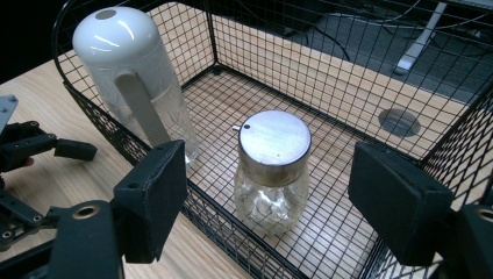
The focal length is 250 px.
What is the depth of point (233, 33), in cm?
48.2
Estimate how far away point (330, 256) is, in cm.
22.5
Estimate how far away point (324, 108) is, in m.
0.33
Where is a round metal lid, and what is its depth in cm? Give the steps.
Position in the image: (274, 131)
Opposite edges: (274, 111), (274, 186)
Span in pixels = 186 − 111 = 75 px
True span ≈ 5.5 cm
Depth = focal length × true span ÷ span in pixels = 250 × 5.5 ÷ 75 = 18.3 cm
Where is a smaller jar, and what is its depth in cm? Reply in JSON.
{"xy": [271, 176], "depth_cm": 16.7}
